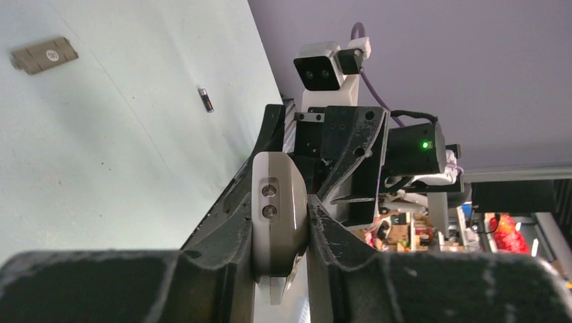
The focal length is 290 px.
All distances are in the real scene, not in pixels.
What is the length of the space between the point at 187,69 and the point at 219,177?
0.636 feet

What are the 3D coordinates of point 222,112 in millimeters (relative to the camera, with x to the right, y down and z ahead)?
(-125, -94, 556)

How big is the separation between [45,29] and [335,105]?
1.012 feet

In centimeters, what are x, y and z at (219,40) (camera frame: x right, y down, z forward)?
(-13.3, -23.6, 56.2)

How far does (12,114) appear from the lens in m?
0.27

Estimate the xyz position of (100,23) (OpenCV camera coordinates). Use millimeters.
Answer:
(-229, -170, 351)

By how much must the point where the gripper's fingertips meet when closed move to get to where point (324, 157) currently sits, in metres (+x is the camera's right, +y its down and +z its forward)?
(0.036, -0.023, 0.123)

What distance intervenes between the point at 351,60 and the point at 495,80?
1.887 ft

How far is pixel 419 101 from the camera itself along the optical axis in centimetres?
73.2

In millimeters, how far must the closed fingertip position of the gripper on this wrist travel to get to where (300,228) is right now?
45

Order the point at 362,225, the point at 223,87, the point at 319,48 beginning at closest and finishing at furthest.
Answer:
the point at 362,225 → the point at 319,48 → the point at 223,87

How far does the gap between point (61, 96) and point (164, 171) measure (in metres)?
0.16

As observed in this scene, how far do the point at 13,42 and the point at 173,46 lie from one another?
209 mm

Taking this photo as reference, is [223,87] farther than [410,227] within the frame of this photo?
No

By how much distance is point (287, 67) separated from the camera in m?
0.79

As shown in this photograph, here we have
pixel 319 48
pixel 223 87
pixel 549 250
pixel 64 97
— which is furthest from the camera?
pixel 549 250

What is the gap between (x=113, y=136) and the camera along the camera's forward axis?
1.164 ft

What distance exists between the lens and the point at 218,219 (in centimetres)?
51.1

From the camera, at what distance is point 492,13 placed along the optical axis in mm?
589

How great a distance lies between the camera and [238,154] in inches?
23.27

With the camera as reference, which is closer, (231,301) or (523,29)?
(231,301)

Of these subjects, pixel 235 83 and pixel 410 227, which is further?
pixel 410 227

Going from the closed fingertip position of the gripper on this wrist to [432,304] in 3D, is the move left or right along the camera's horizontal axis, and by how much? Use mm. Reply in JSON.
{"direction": "right", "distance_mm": 17}

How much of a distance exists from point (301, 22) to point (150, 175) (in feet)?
1.73

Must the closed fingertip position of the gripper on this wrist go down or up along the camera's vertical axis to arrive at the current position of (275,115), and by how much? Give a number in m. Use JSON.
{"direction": "up", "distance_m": 0.065}

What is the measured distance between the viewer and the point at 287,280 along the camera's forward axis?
0.11 meters

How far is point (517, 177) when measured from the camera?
29.56 inches
